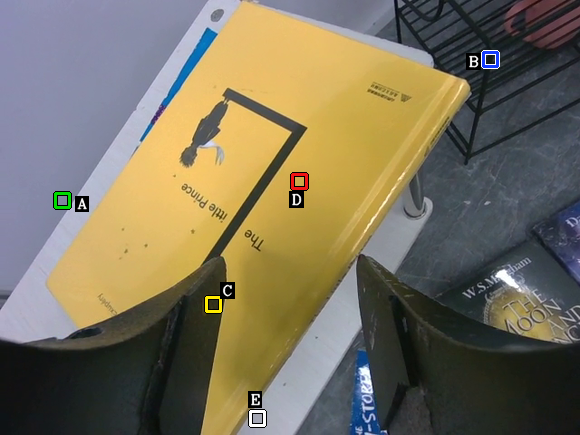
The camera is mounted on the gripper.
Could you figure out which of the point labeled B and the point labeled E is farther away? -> point labeled E
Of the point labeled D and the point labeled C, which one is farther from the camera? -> point labeled D
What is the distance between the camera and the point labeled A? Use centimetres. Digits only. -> 52.5
